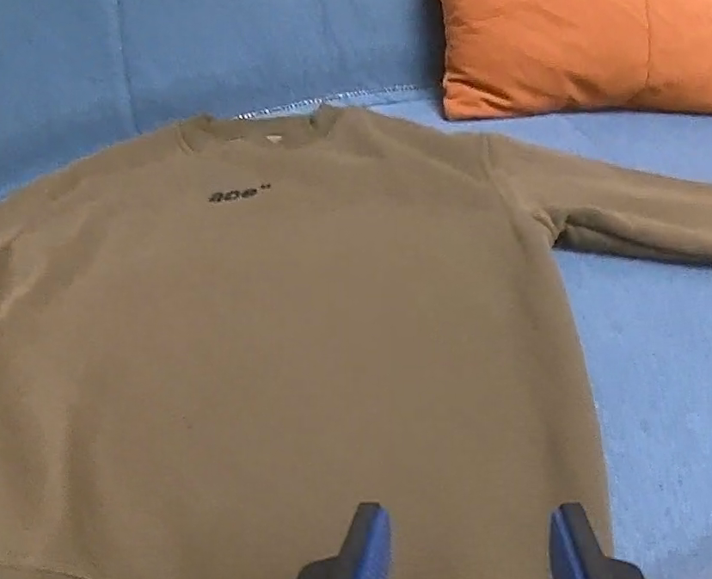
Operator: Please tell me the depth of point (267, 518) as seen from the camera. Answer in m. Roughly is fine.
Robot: 0.20 metres
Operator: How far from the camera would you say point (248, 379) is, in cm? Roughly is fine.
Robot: 26 centimetres
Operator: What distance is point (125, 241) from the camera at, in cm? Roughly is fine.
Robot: 38 centimetres
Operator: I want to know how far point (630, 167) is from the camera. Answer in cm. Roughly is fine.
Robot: 44 centimetres
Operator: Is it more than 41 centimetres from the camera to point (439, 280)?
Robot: no
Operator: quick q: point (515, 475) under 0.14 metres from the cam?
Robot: no
